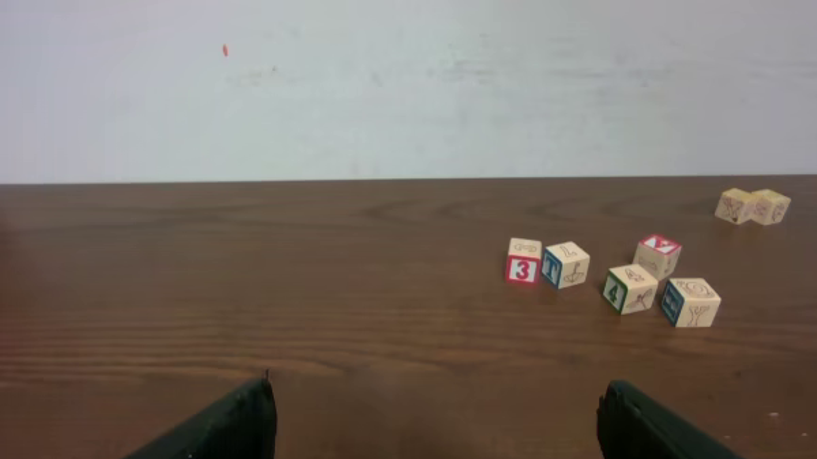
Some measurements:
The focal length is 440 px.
Measure how far the plain whitish block at <567, 259> is from the gripper's fingertips. Use cm. Return JSON.
Answer:
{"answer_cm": 31.6}
